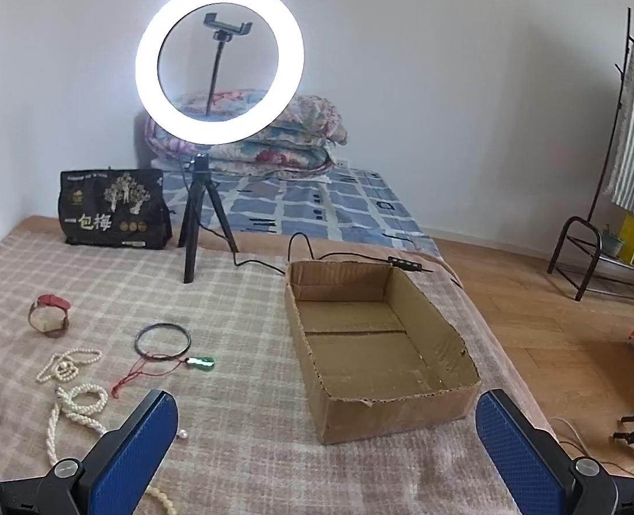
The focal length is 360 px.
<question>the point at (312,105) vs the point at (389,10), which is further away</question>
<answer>The point at (389,10)</answer>
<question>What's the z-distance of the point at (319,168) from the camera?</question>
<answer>Approximately 1.29 m</answer>
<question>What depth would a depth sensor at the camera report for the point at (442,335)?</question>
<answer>Approximately 0.40 m</answer>
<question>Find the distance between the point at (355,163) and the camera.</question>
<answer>Approximately 1.75 m</answer>
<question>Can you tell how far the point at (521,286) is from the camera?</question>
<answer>Approximately 1.49 m</answer>
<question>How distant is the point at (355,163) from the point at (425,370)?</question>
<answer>Approximately 1.49 m</answer>
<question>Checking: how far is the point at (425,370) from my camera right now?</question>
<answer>Approximately 0.40 m</answer>
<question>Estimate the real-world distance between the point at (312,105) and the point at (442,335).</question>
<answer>Approximately 1.01 m</answer>
